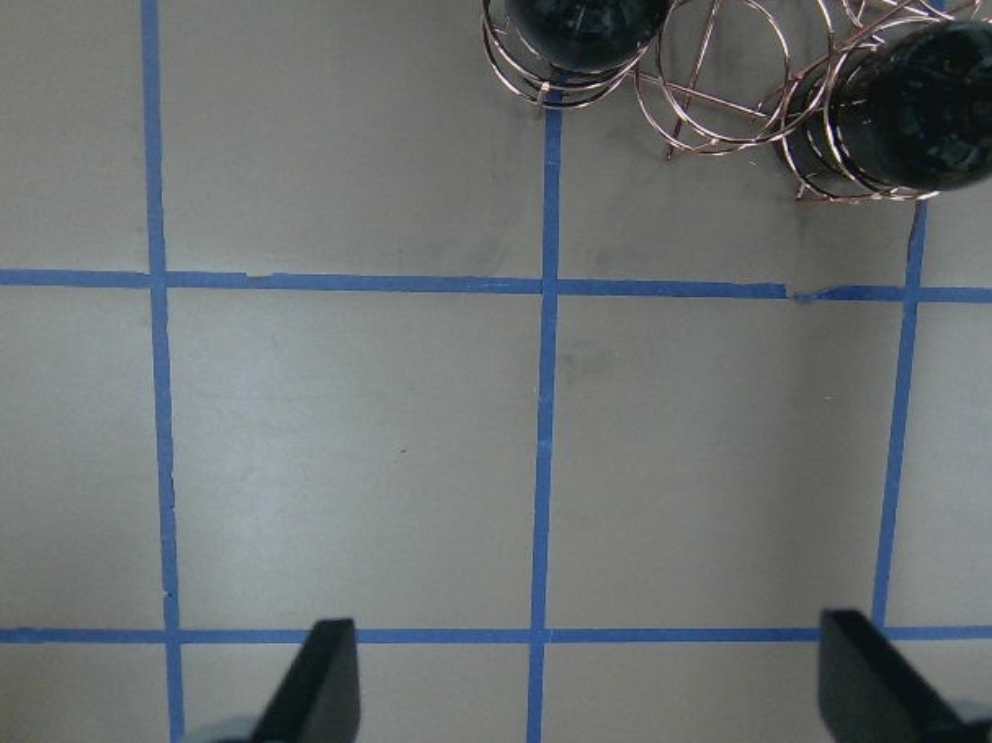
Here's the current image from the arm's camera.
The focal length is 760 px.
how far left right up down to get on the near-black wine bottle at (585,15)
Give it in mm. 10 mm to the right; 176 mm up
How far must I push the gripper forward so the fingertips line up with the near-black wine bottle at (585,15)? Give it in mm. 149 mm
